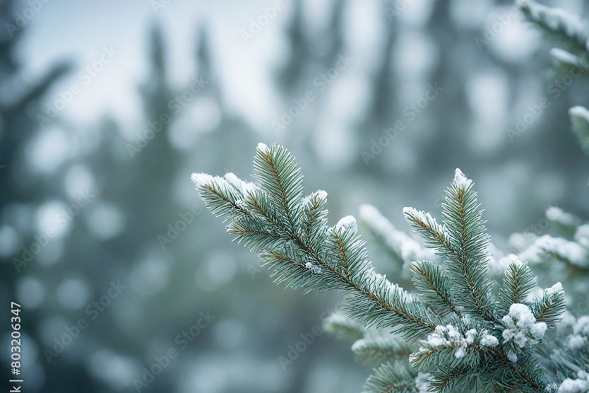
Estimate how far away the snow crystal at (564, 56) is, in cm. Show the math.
Endpoints: (550, 51), (583, 63)
True size ≈ 2.6 cm
Size in pixels = √((583 − 550)² + (63 − 51)²) = 35 px
Focal length ≈ 1100 px
Distance from the camera = focal length × true size ÷ size in pixels = 1100 × 2.6 ÷ 35 = 81.7 cm
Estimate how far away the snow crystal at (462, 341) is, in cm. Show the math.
Endpoints: (427, 336), (495, 346)
True size ≈ 4.0 cm
Size in pixels = √((495 − 427)² + (346 − 336)²) = 69 px
Distance from the camera = focal length × true size ÷ size in pixels = 1100 × 4.0 ÷ 69 = 63.8 cm
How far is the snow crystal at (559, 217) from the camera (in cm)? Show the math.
Endpoints: (545, 212), (578, 222)
True size ≈ 2.7 cm
Size in pixels = √((578 − 545)² + (222 − 212)²) = 34 px
Distance from the camera = focal length × true size ÷ size in pixels = 1100 × 2.7 ÷ 34 = 87.4 cm
